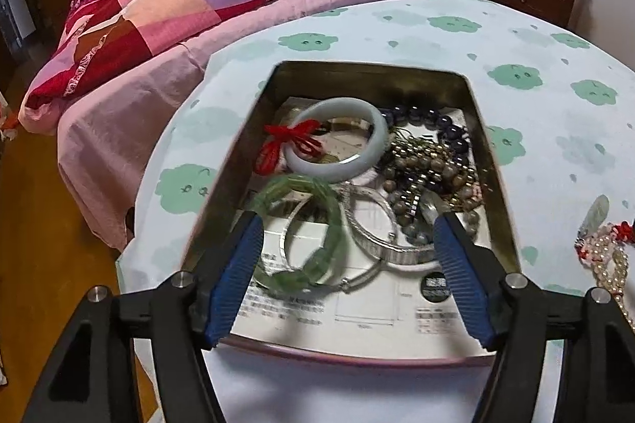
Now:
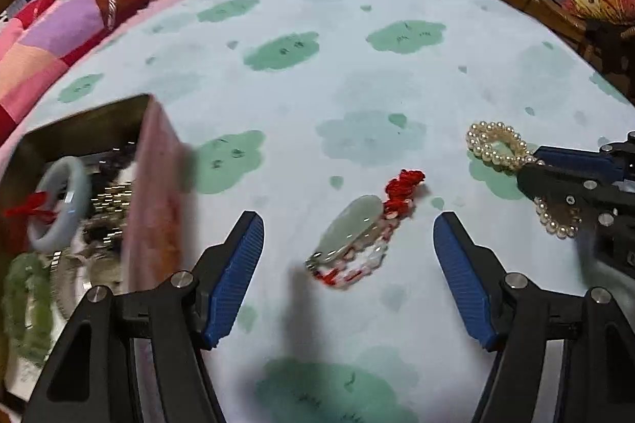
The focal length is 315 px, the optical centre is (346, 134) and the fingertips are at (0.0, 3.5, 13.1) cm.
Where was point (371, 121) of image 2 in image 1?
[586, 145]
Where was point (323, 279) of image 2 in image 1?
[579, 252]
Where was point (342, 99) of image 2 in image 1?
[565, 125]
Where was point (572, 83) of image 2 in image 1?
out of view
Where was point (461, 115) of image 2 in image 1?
[632, 157]
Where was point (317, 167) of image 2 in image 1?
[561, 166]
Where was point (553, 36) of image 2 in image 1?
out of view
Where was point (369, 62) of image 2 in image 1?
[576, 104]
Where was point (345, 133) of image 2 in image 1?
[573, 148]
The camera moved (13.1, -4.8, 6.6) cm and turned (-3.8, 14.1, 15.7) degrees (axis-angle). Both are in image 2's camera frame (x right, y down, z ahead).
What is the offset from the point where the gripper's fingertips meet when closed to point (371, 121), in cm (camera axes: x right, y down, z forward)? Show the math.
In image 1: (586, 145)
Lens distortion: too large to triangulate
Depth ≈ 19.9 cm
Right of the camera = (x − centre x) × depth ÷ focal length = (371 − 346) × 19.9 ÷ 315 = 1.6 cm
Down from the camera = (y − centre y) × depth ÷ focal length = (121 − 134) × 19.9 ÷ 315 = -0.8 cm
From the fingertips = (right, down, depth) − fingertips = (1.6, -0.8, 19.9) − (0.0, 3.5, 13.1) = (1.6, -4.3, 6.8) cm
Between the fingers? no
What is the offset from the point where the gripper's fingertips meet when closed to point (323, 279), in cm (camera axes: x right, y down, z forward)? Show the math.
In image 1: (579, 252)
Lens distortion: too large to triangulate
Depth ≈ 13.4 cm
Right of the camera ≈ -1.1 cm
Down from the camera ≈ 6.7 cm
From the fingertips = (right, down, depth) − fingertips = (-1.1, 6.7, 13.4) − (0.0, 3.5, 13.1) = (-1.1, 3.2, 0.3) cm
Between the fingers? no
